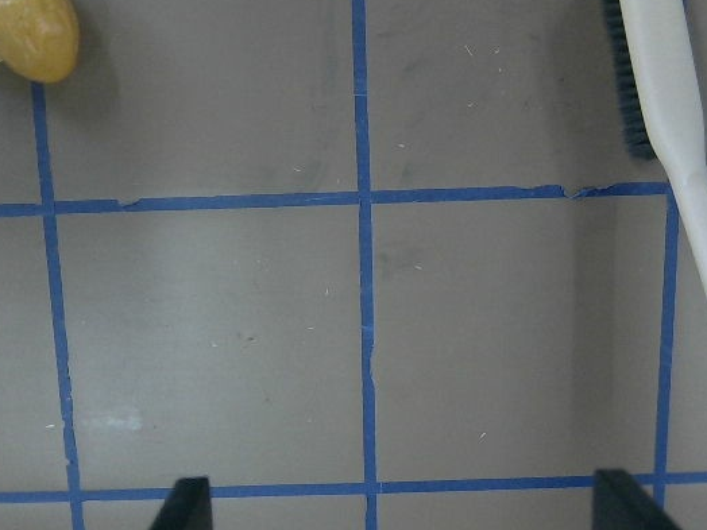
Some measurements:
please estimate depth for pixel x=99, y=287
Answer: around 19 in
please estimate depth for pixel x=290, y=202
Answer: around 19 in
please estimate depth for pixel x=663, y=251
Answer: around 19 in
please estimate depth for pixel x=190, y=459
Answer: around 20 in
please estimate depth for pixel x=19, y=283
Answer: around 19 in
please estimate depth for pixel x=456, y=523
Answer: around 21 in
